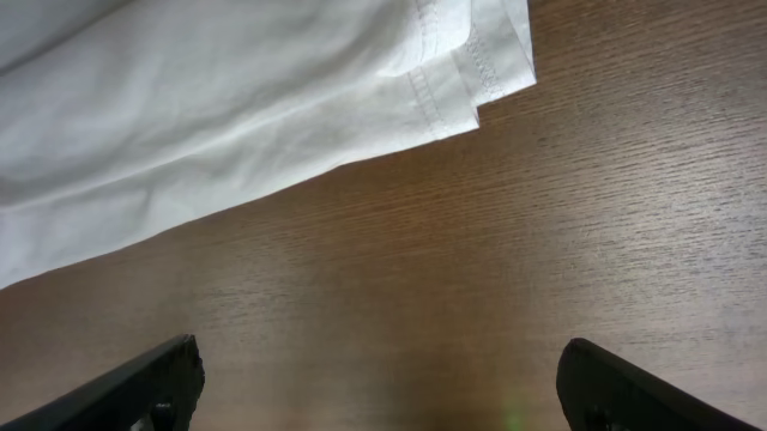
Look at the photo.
quick check: the white cloth located at column 204, row 101 left or right of the tool tip Answer: Left.
How far does the camera sit from the white cloth located at column 204, row 101? Answer: Approximately 19.9 cm.
